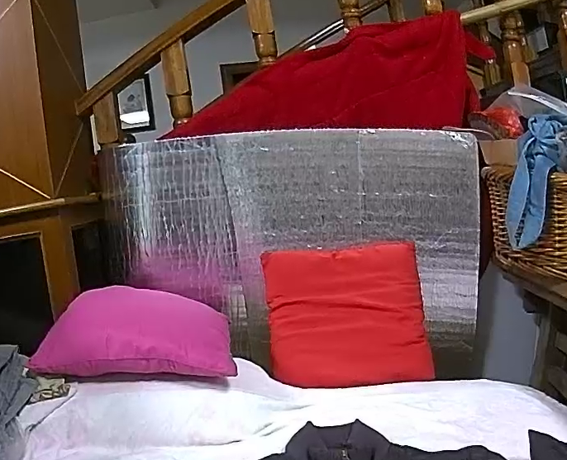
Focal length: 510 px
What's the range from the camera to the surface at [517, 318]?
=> 137.5 centimeters
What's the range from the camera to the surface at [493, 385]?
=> 105.4 centimeters
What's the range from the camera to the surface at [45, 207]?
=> 109.6 centimeters
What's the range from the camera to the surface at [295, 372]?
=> 110.3 centimeters
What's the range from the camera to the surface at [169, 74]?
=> 135.7 centimeters
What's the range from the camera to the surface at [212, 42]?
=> 423.6 centimeters
